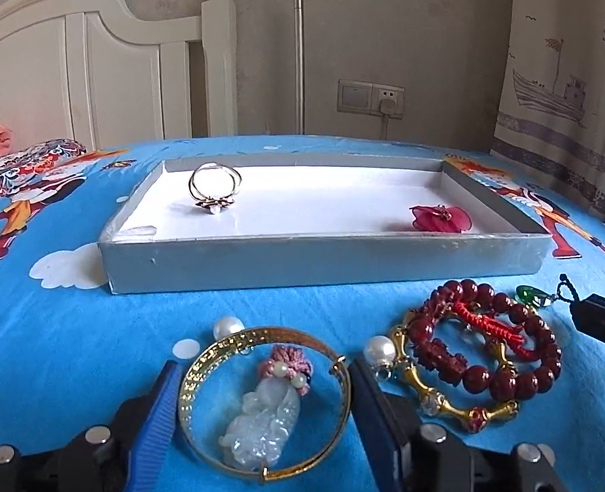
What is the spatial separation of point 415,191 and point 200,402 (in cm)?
28.6

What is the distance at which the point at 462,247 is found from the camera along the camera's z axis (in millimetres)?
188

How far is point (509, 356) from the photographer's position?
0.462 feet

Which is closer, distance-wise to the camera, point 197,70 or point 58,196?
point 58,196

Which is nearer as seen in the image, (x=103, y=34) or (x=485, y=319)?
(x=485, y=319)

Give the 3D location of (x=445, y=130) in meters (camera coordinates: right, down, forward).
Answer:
(0.395, -0.323, 0.857)

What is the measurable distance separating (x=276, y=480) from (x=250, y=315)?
0.283 feet

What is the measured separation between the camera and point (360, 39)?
2.518 ft

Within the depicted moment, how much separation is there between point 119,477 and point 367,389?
0.07m

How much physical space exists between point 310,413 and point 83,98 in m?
1.06

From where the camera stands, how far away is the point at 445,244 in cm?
18.5

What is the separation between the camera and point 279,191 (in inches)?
11.95

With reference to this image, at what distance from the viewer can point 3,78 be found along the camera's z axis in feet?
2.43

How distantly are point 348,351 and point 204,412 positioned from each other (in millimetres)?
67

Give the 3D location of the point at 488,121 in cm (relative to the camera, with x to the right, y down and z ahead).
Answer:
(53.0, -35.9, 83.0)

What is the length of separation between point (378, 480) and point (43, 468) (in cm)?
8.7

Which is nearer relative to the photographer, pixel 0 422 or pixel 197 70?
pixel 0 422

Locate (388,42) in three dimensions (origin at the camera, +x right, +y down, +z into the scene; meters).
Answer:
(0.234, -0.528, 0.766)

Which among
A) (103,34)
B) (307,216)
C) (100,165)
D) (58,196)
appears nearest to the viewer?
(307,216)

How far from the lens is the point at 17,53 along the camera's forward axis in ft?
2.32

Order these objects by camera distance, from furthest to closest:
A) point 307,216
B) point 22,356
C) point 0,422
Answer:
point 307,216, point 22,356, point 0,422

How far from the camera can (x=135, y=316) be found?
15.7 centimetres

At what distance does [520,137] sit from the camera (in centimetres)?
58.2
